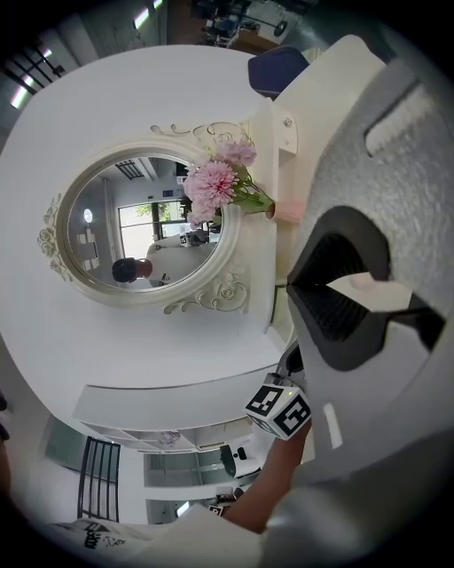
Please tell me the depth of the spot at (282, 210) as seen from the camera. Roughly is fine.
Its depth is about 25cm.
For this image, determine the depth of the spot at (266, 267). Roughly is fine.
Roughly 38cm from the viewpoint.
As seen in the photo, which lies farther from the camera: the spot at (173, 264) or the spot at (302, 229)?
The spot at (173, 264) is the farther one.
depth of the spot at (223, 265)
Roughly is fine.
The camera is 43cm from the spot at (223, 265).
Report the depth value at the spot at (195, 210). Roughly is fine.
19cm from the camera.
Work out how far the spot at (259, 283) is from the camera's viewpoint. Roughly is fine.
The camera is 43cm from the spot at (259, 283).
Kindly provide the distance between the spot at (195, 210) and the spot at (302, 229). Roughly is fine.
Somewhere around 17cm.
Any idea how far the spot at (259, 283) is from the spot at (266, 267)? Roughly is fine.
approx 7cm
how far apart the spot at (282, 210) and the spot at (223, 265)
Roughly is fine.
Approximately 24cm.
